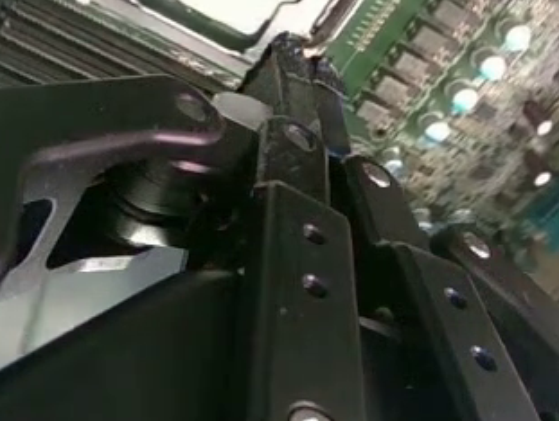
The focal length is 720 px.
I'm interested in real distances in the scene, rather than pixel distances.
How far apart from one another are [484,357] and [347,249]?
21 mm

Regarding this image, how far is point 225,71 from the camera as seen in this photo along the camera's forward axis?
0.769ft

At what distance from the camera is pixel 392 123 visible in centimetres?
25.0

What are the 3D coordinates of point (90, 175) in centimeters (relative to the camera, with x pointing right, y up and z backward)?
(-2.5, 0.5, -9.5)

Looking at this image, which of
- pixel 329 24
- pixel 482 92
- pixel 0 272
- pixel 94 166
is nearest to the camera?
pixel 0 272

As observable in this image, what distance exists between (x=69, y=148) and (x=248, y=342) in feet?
0.112

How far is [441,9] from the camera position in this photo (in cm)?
21.7

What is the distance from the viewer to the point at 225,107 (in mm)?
126

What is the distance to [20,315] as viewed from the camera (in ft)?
0.619

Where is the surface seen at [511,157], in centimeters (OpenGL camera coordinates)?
(8.4, 2.0, -26.2)

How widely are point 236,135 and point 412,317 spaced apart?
0.142 ft

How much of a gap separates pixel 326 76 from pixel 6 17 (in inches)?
4.50

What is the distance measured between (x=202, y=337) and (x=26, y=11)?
170mm

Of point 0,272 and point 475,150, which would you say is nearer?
point 0,272

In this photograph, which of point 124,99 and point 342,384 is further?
point 124,99

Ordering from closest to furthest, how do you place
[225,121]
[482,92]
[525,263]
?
1. [225,121]
2. [482,92]
3. [525,263]

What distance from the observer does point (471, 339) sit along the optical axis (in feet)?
0.293

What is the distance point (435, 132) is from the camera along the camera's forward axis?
244mm

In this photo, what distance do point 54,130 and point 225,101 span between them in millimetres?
45

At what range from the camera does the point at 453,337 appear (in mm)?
87

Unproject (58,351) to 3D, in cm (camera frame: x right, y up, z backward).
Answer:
(-2.1, -1.3, -6.8)

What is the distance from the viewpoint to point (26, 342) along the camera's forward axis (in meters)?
0.183

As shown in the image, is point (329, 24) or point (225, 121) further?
point (329, 24)
